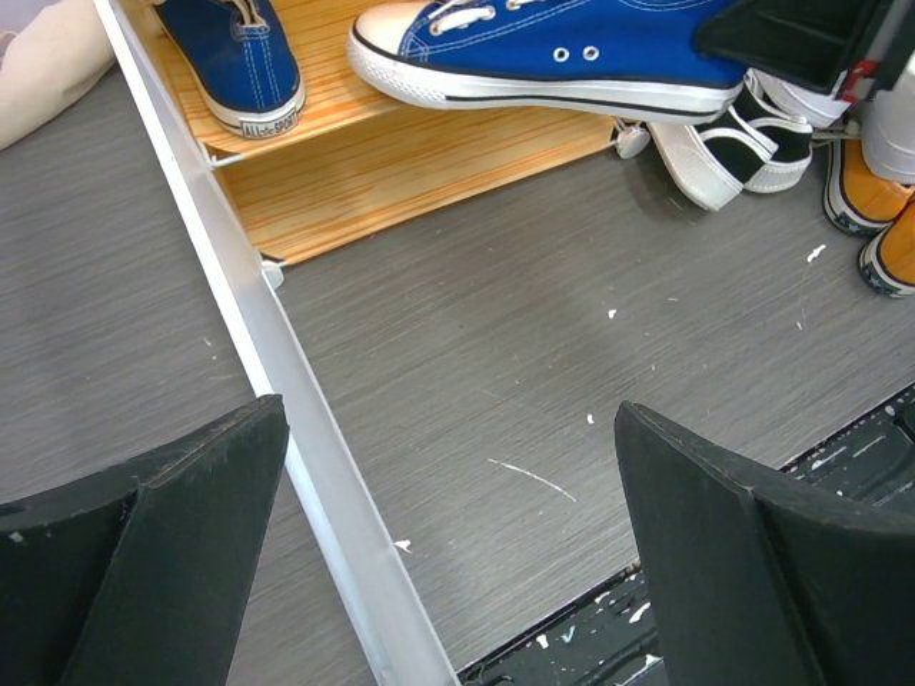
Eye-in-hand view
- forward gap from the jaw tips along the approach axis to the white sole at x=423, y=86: 26.8 centimetres
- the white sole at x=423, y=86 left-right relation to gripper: left
